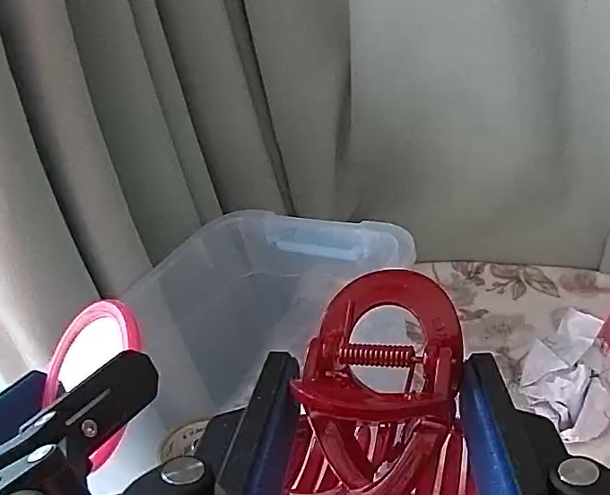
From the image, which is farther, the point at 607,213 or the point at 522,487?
the point at 607,213

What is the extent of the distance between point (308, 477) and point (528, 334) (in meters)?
0.44

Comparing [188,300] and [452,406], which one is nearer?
[452,406]

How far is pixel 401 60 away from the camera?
47.7cm

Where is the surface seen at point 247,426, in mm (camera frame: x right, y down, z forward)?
(-11, 31, 93)

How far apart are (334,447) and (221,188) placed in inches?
20.84

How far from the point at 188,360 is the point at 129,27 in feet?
1.00

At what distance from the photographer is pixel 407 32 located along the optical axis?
45.3 cm

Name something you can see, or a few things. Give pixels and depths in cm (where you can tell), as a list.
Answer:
- mirror (91, 360)
- container (256, 297): 54.1 cm
- crumpled paper ball (569, 384): 36.0 cm

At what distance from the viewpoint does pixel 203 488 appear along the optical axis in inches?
2.99

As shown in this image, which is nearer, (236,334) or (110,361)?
(110,361)

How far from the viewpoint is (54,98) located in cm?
36.1

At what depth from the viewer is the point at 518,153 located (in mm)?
486

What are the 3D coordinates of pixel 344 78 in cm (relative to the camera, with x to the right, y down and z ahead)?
(3.8, -17.0, 53.7)

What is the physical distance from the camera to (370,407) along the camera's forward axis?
0.372 feet

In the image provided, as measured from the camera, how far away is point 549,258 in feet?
1.82

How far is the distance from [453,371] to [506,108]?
40.6 centimetres

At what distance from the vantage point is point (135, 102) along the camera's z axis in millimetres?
469
